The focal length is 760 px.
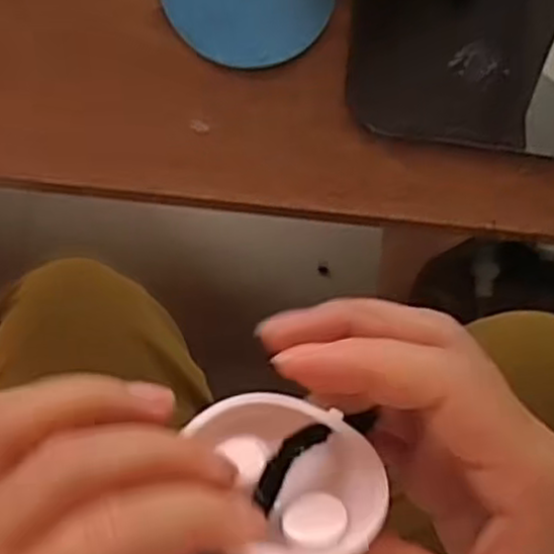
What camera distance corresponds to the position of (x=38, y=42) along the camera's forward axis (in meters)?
0.253

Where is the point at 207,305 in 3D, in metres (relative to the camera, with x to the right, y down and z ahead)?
(-0.090, 0.038, 0.982)

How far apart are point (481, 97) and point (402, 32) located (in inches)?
1.34

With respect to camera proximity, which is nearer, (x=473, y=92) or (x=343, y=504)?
(x=343, y=504)

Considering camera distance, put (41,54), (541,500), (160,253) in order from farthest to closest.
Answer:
(160,253) > (41,54) > (541,500)

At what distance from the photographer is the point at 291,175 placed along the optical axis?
0.850 feet

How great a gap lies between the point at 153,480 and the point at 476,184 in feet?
0.498

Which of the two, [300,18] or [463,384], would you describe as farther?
[300,18]

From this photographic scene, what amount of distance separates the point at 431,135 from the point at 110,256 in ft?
2.400

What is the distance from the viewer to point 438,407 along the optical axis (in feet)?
0.630

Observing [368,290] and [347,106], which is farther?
[368,290]

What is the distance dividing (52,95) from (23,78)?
0.010m

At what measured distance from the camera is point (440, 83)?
26.8 centimetres

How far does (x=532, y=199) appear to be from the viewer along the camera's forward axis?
0.268m

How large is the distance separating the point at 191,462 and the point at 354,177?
115mm

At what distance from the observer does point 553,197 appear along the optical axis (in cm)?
26.9

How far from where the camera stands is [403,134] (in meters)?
0.264

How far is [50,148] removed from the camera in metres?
0.248

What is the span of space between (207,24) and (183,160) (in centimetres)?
4.4

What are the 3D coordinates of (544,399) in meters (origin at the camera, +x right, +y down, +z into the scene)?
(0.169, 0.079, 0.486)

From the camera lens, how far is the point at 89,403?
19.0 centimetres

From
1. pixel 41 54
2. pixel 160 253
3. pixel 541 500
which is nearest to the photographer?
pixel 541 500

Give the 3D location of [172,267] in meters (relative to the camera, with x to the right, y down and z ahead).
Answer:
(-0.135, -0.011, 0.972)
